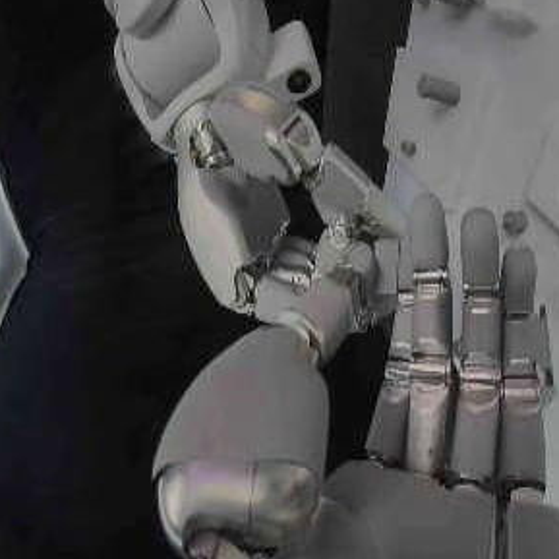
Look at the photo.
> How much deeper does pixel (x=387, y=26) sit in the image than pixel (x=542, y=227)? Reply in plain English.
Compared with pixel (x=542, y=227), pixel (x=387, y=26) is farther from the lens by 16.0 centimetres.
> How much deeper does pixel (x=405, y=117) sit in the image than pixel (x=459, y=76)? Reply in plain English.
Compared with pixel (x=459, y=76), pixel (x=405, y=117) is farther from the lens by 8.3 centimetres.
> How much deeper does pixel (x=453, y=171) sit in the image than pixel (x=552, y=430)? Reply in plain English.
Compared with pixel (x=552, y=430), pixel (x=453, y=171) is farther from the lens by 8.9 centimetres.
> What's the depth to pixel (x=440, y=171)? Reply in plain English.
Judging by eye, pixel (x=440, y=171) is 21.2 centimetres from the camera.
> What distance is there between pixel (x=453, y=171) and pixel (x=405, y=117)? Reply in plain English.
A string stretched from pixel (x=453, y=171) to pixel (x=405, y=117) would measure 8.8 centimetres.
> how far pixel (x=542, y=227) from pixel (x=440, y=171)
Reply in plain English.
The Euclidean distance from pixel (x=542, y=227) to pixel (x=440, y=171) measures 11.3 centimetres.
